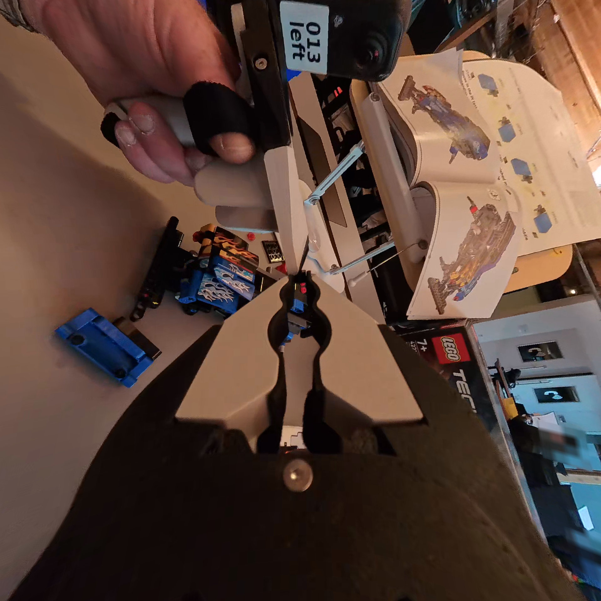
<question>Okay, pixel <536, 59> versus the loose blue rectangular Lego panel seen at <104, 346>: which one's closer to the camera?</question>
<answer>loose blue rectangular Lego panel seen at <104, 346></answer>
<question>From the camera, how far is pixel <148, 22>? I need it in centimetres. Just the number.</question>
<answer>12.3</answer>
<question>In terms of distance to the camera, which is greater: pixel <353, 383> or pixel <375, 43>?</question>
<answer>pixel <375, 43></answer>
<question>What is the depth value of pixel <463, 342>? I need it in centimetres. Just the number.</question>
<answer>26.5</answer>
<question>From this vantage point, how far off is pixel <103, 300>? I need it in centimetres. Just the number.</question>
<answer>18.4</answer>
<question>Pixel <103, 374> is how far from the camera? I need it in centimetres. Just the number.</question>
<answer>17.2</answer>
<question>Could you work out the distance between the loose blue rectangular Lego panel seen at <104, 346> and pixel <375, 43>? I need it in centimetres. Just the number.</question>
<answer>26.4</answer>
